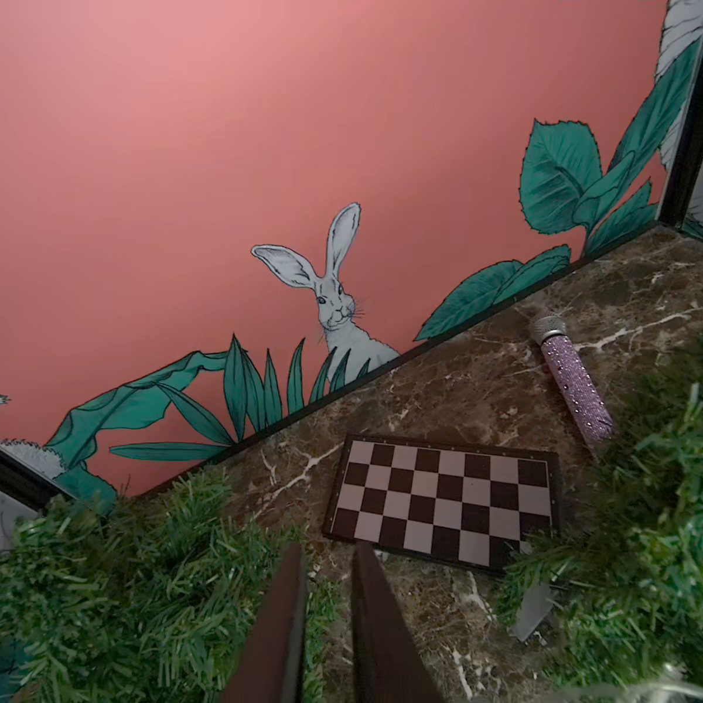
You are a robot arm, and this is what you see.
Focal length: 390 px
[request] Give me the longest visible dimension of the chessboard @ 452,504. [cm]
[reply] 28.0 cm
